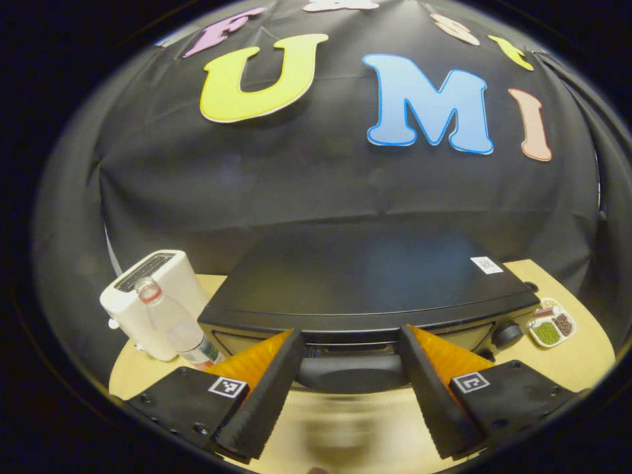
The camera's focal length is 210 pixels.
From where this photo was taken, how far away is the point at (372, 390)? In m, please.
About 0.121 metres.

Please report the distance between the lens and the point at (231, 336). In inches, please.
Around 6.6 inches.

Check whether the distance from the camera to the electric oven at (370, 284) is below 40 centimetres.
Yes

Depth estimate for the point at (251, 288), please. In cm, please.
It's roughly 21.1 centimetres from the lens.

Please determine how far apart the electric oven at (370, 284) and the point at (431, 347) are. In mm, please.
It comes to 102 millimetres.

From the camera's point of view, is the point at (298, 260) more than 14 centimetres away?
Yes

